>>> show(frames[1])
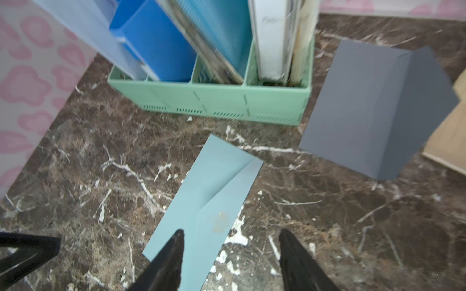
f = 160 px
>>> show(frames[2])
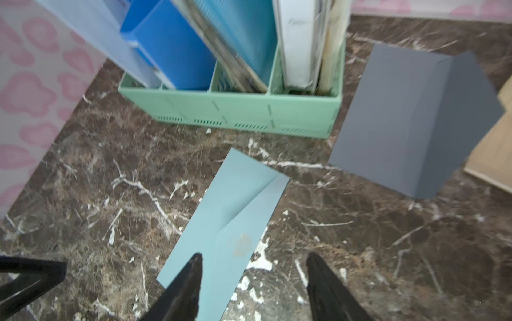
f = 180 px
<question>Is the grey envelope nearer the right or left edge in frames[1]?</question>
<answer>Right.</answer>
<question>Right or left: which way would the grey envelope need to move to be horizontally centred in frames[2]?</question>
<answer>Left.</answer>
